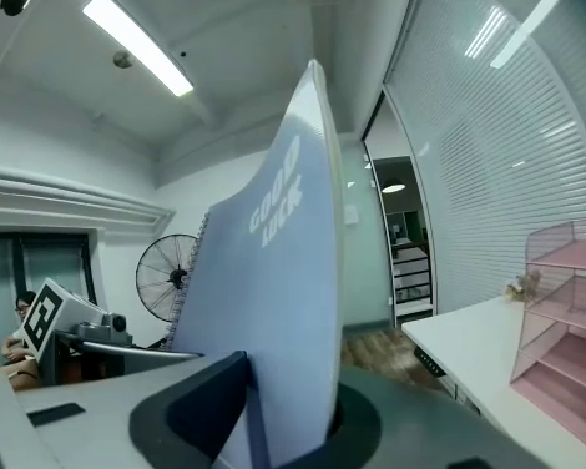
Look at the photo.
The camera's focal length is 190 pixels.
Can you tell me whether the spot at (112, 233) or the spot at (95, 286) is closer to the camera? Use a full sentence.
Depth-wise, of the spot at (112, 233) and the spot at (95, 286), the nearer is the spot at (95, 286).
The spot at (437, 285) from the spot at (95, 286), distance? Use a full sentence.
The straight-line distance between the spot at (437, 285) and the spot at (95, 286) is 3.42 m.
Which would the camera see as farther away: the spot at (437, 285) or the spot at (367, 311)? Use a full sentence.
Of the spot at (437, 285) and the spot at (367, 311), the more distant from the viewpoint is the spot at (367, 311).
Check: the spot at (129, 159) nearer than 0.94 m to camera? Write 1 for yes and 0 for no.
0
How much distance separates the camera from the spot at (95, 170)? Use a full sentence.
The spot at (95, 170) appears at a camera distance of 1.53 m.
Checking: how far is the spot at (131, 308) from my camera right now? Use a full sentence.
The camera is separated from the spot at (131, 308) by 1.75 m.
